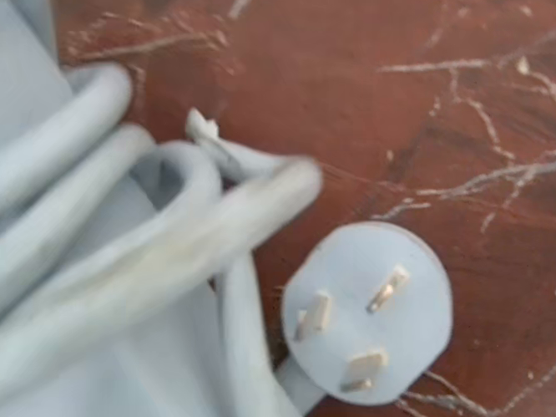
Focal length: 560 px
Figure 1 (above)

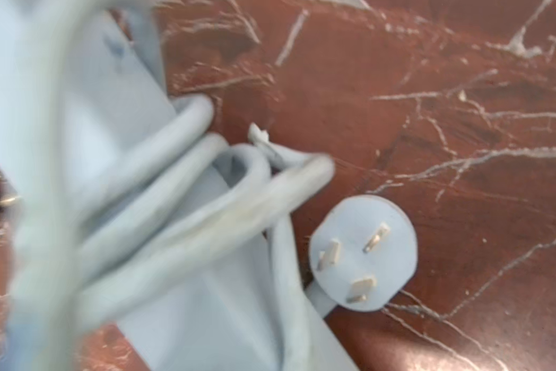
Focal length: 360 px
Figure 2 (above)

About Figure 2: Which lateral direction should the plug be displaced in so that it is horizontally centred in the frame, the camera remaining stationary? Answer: left
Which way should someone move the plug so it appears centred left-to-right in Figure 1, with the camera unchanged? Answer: left
